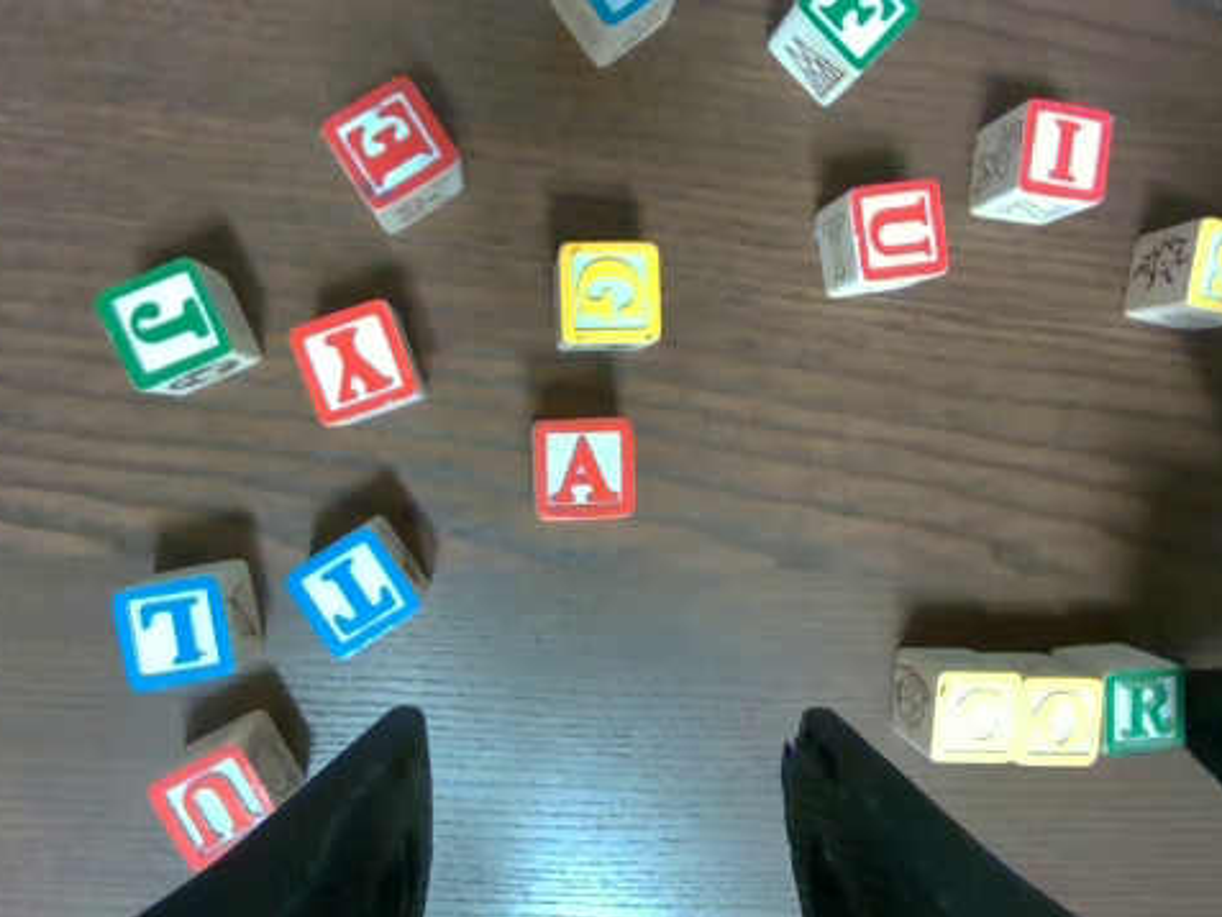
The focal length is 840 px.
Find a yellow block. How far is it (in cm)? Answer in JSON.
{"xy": [611, 311], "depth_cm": 25.1}
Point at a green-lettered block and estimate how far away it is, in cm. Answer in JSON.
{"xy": [1141, 677], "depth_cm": 27.9}
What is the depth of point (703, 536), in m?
0.289
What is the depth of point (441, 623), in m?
0.280
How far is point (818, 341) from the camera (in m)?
0.291
